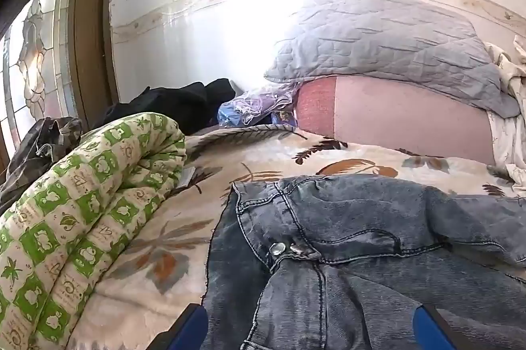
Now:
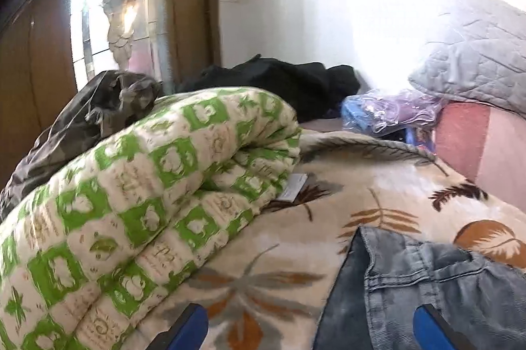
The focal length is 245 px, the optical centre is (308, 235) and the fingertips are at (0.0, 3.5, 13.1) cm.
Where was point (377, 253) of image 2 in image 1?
[243, 193]
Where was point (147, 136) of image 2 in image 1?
[85, 153]
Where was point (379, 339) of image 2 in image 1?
[250, 237]
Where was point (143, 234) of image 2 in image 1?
[90, 214]
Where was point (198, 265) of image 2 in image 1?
[129, 237]
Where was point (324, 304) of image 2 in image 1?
[212, 231]
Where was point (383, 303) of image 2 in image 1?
[250, 217]
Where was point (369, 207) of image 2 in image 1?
[242, 174]
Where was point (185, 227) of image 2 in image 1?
[116, 212]
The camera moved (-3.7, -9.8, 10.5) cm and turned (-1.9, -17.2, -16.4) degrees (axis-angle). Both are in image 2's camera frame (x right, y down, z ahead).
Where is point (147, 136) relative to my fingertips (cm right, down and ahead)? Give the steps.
In image 1: (85, 153)
Lens distortion: too large to triangulate
Depth ≈ 16.8 cm
Right of the camera ≈ -14.1 cm
Down from the camera ≈ -8.8 cm
From the fingertips = (right, down, depth) − fingertips = (-14.1, -8.8, 16.8) − (0.0, 3.5, 13.1) = (-14.1, -12.3, 3.7) cm
Would the fingertips close on that exact spot? no
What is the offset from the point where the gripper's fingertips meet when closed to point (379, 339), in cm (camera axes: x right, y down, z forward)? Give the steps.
In image 1: (250, 237)
Lens distortion: too large to triangulate
Depth ≈ 17.9 cm
Right of the camera ≈ 5.7 cm
Down from the camera ≈ 8.4 cm
From the fingertips = (right, down, depth) − fingertips = (5.7, 8.4, 17.9) − (0.0, 3.5, 13.1) = (5.7, 4.9, 4.8) cm
Would the fingertips close on that exact spot? no
